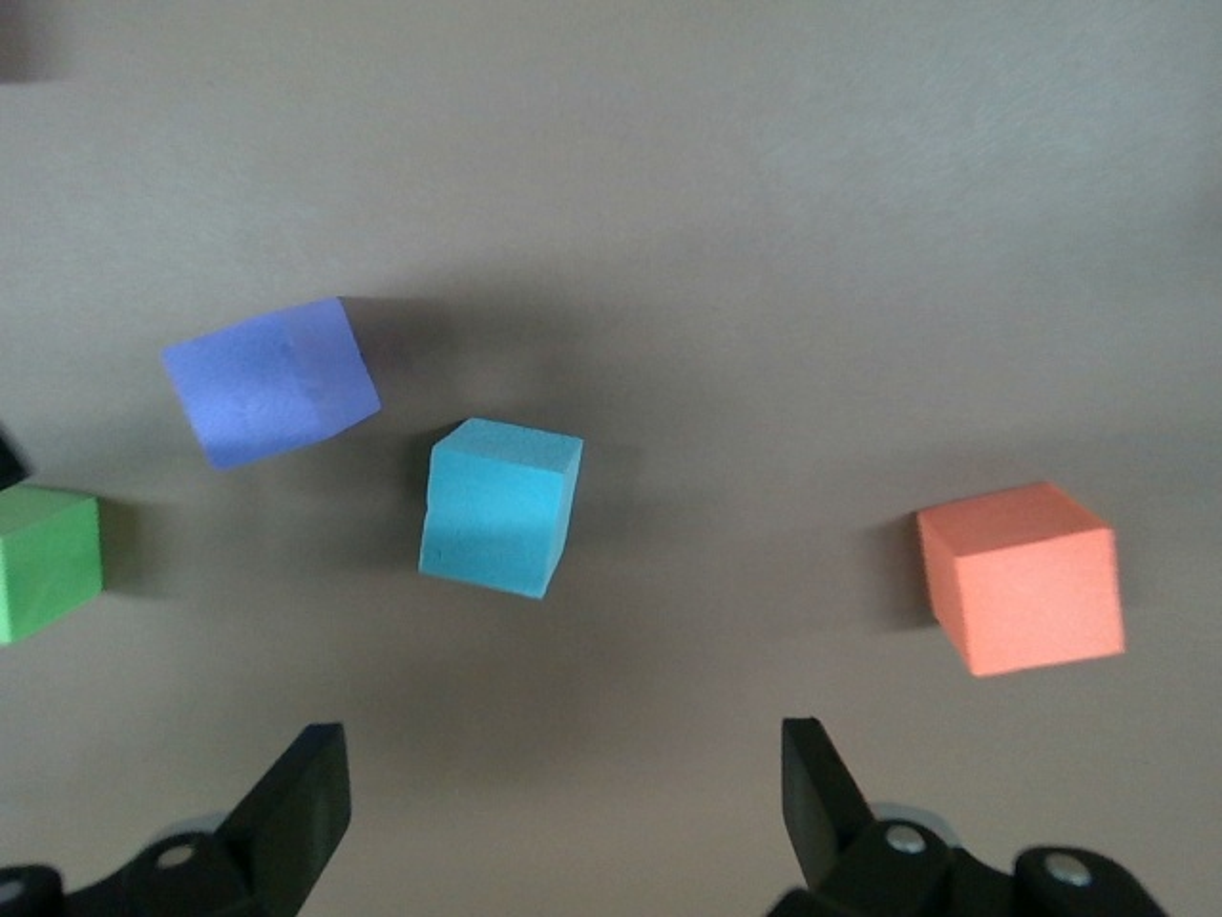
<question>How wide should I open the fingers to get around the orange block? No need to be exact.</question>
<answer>It's about 3 in across.</answer>
